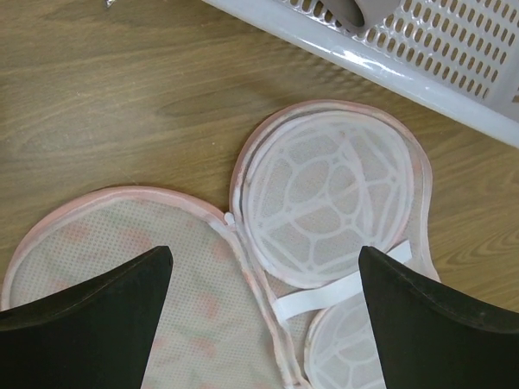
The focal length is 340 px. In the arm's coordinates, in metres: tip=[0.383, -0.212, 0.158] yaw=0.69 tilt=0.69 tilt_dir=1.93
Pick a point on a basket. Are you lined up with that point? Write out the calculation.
Basket: at (471, 59)
Going straight down, the gripper lands at: (228, 200)
Error right in the picture ~ 0.220 m
Error up in the picture ~ 0.116 m
Picture right, in the arm's axes = (cos(yaw), sin(yaw)) = (cos(0.69), sin(0.69)) = (0.771, 0.637)
Picture up, in the arm's axes = (-sin(yaw), cos(yaw)) = (-0.637, 0.771)
Move = error right * picture right + error up * picture up = 0.220 * (0.771, 0.637) + 0.116 * (-0.637, 0.771) = (0.096, 0.230) m
New position = tip + move = (0.383, -0.212) + (0.096, 0.230) = (0.479, 0.018) m
Distance to move = sqrt(0.096**2 + 0.230**2) = 0.249 m
Lined up (within 0.02 m)? 0.249 >= 0.02, so no
